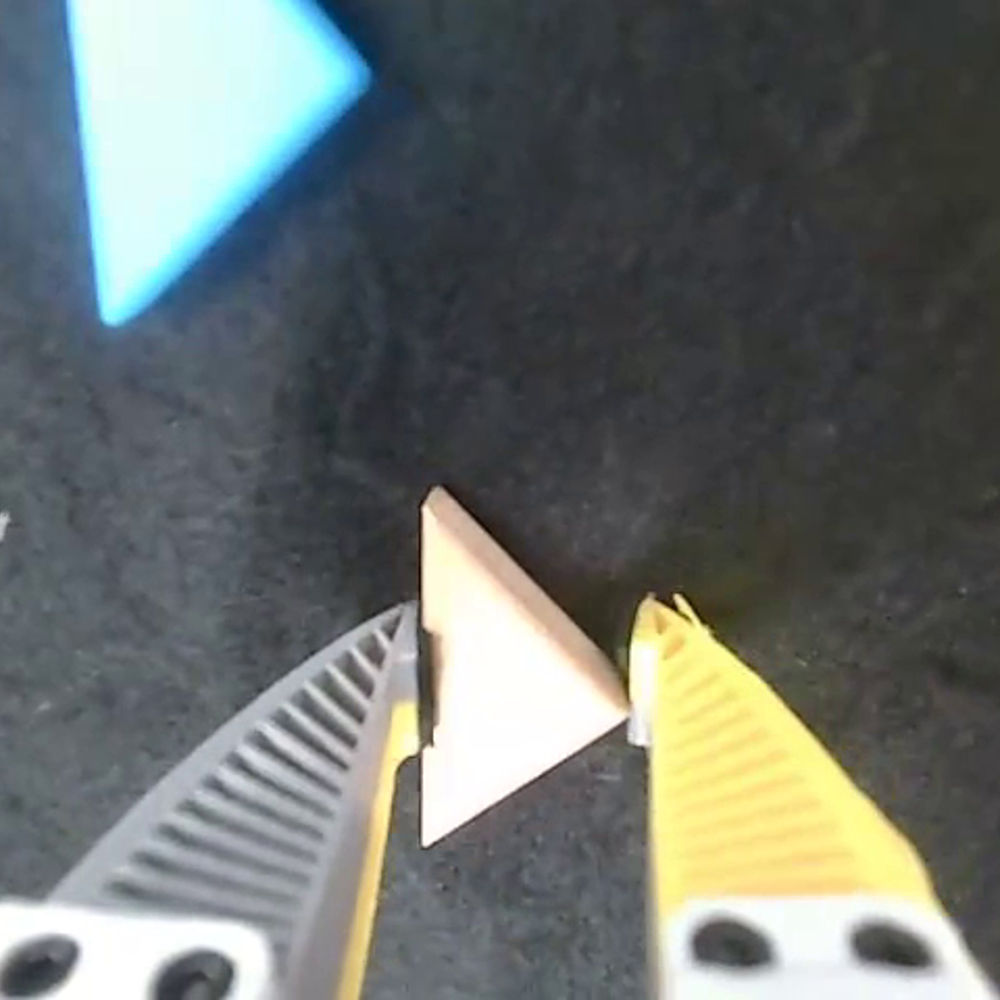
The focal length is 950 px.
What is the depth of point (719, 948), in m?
0.074
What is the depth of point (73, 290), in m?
0.096
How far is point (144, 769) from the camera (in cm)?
12.5
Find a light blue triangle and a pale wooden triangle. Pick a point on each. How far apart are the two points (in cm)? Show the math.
Light blue triangle: at (194, 115), depth ≈ 8.0 cm
Pale wooden triangle: at (494, 676), depth ≈ 11.0 cm
Difference in the image plane ≈ 5.9 cm
Depth difference = 11.0 − 8.0 = 3.0 cm
Straight-line distance = √(difference in the image plane² + depth difference²) = √(5.9² + 3.0²) = 6.6 cm
